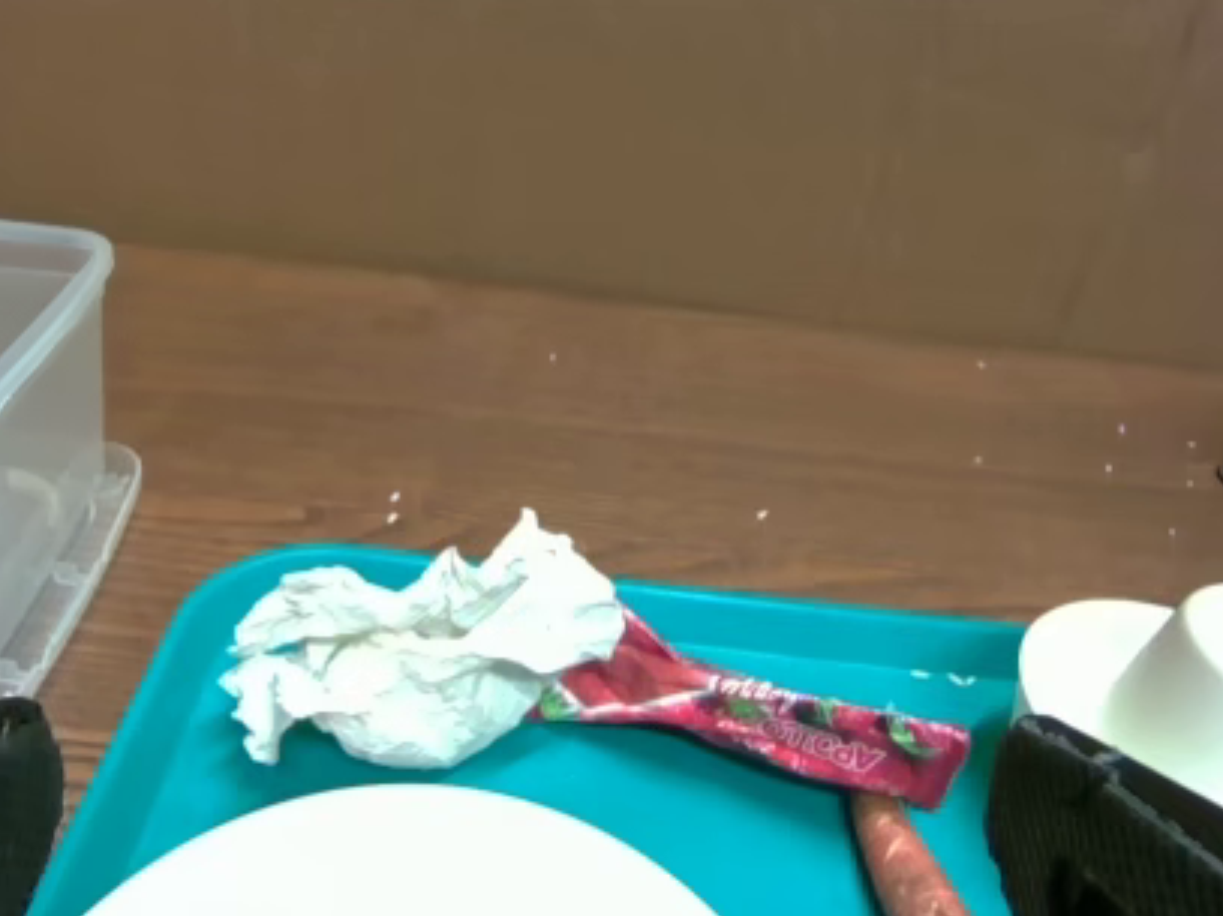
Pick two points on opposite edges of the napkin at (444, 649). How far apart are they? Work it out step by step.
True size: about 11.1 cm
Edge pixels: (236, 705), (616, 604)
Size in pixels = sqrt((616 - 236)^2 + (705 - 604)^2) = 393 px
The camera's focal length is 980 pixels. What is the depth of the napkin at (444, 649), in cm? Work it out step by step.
Distance = focal length * true size / size in pixels = 980 * 11.1 / 393 = 27.7 cm
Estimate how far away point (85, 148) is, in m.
0.588
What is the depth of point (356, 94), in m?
0.566
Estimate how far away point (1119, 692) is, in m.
0.280
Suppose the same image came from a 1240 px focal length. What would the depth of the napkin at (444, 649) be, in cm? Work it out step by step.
Distance = focal length * true size / size in pixels = 1240 * 11.1 / 393 = 35.0 cm
